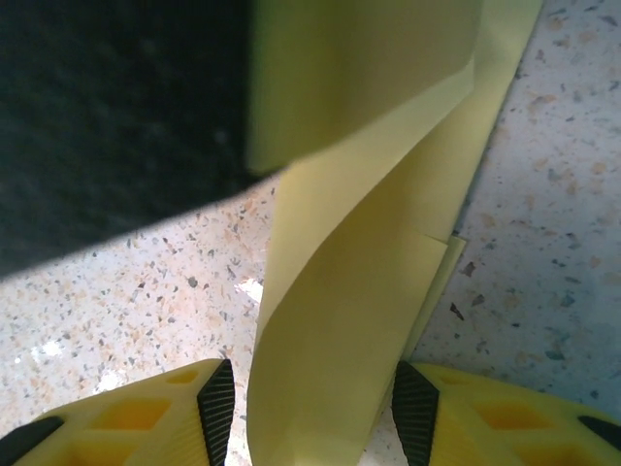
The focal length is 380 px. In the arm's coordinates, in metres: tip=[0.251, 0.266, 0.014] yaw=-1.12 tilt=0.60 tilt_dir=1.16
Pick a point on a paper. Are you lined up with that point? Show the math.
Paper: at (358, 282)
Spot straight below the gripper: (324, 372)
Error right in the picture ~ 0.010 m
Error up in the picture ~ 0.023 m
Picture right, in the arm's axes = (cos(yaw), sin(yaw)) = (cos(-1.12), sin(-1.12)) = (0.436, -0.900)
Picture up, in the arm's axes = (-sin(yaw), cos(yaw)) = (0.900, 0.436)
Move = error right * picture right + error up * picture up = 0.010 * (0.436, -0.900) + 0.023 * (0.900, 0.436) = (0.025, 0.001) m
New position = tip + move = (0.251, 0.266) + (0.025, 0.001) = (0.276, 0.267) m
Length of the move = sqrt(0.025**2 + 0.001**2) = 0.025 m
Lined up (within 0.02 m)? 0.025 >= 0.02, so no
